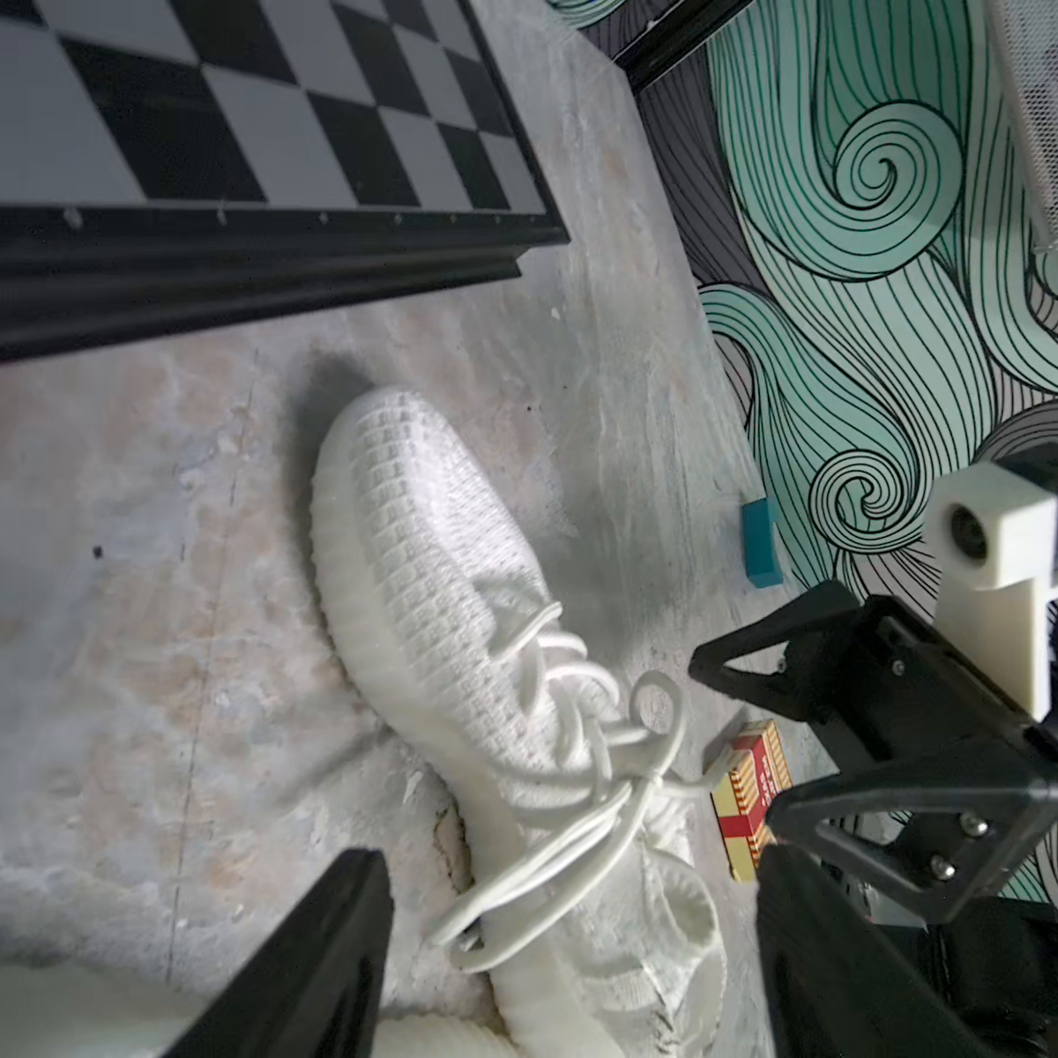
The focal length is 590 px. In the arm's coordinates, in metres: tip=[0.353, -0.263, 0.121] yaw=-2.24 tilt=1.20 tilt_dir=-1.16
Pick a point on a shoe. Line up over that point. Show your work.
Shoe: pixel (585, 920)
Going straight down, the gripper lands at: (245, 879)
Error right in the image ≈ 0.081 m
Error up in the image ≈ -0.010 m
Image right, in the arm's axes = (cos(yaw), sin(yaw)) = (cos(-2.24), sin(-2.24)) = (-0.620, -0.784)
Image up, in the arm's axes = (-sin(yaw), cos(yaw)) = (0.784, -0.620)
Move = error right · image right + error up · image up = 0.081 · (-0.620, -0.784) + (-0.010) · (0.784, -0.620) = (-0.058, -0.057) m
New position = tip + move = (0.353, -0.263) + (-0.058, -0.057) = (0.295, -0.320) m
Distance to move = √((-0.058)² + (-0.057)²) = 0.081 m
Lined up before the move (within 0.02 m)? 0.081 ≥ 0.02, so no
